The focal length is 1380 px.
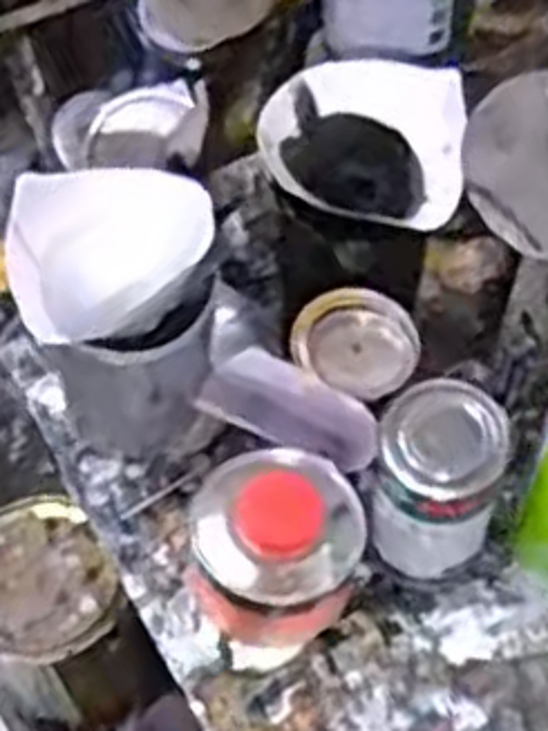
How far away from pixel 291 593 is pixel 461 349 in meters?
0.25

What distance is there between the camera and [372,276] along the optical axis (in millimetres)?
878

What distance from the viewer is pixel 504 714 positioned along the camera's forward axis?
0.81 m

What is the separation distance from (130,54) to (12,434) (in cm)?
60.9

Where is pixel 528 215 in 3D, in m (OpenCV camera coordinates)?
(0.117, -0.068, 0.639)

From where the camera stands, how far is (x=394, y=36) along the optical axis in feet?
3.03

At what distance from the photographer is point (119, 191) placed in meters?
0.81

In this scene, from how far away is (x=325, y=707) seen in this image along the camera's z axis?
0.81m

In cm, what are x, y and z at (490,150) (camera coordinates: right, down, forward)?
(10.1, -9.9, 65.1)

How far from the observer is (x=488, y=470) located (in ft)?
2.43

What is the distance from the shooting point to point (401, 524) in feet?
2.58

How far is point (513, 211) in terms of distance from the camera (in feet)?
2.10

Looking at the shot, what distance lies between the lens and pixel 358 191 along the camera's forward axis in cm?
86.9

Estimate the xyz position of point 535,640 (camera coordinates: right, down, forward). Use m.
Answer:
(0.160, 0.168, 0.828)

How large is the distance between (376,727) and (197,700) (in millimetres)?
109

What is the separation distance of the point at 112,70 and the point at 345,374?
32.8 centimetres

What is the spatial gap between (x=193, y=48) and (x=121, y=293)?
203 mm

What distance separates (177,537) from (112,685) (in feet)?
1.65
